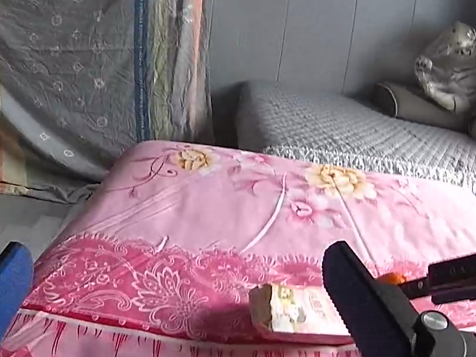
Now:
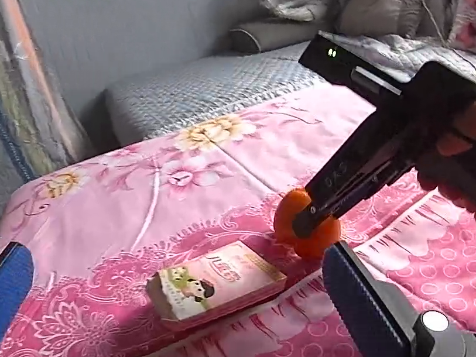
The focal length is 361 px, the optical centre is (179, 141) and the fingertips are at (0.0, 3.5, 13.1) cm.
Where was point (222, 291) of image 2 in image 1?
[310, 323]
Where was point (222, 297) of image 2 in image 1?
[308, 328]
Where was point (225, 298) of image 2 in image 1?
[309, 330]
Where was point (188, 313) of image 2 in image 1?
[280, 328]
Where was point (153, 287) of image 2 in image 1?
[259, 293]
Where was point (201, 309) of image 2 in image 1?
[290, 329]
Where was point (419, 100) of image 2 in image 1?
out of view
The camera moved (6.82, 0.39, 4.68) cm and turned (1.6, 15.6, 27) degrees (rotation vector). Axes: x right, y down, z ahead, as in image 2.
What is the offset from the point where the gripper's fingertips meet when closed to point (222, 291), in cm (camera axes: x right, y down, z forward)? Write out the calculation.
Same point in image 1: (310, 323)
Lens distortion: too large to triangulate
Depth by eye ≈ 24.7 cm
Right of the camera ≈ 3.1 cm
Down from the camera ≈ 11.0 cm
From the fingertips = (right, down, depth) − fingertips = (3.1, 11.0, 24.7) − (0.0, 3.5, 13.1) = (3.1, 7.5, 11.6) cm
Between the fingers? no
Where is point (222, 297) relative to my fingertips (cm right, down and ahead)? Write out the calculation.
Same point in image 1: (308, 328)
Lens distortion: too large to triangulate
Depth by eye ≈ 24.1 cm
Right of the camera ≈ 3.1 cm
Down from the camera ≈ 11.2 cm
From the fingertips = (right, down, depth) − fingertips = (3.1, 11.2, 24.1) − (0.0, 3.5, 13.1) = (3.1, 7.7, 11.0) cm
Between the fingers? no
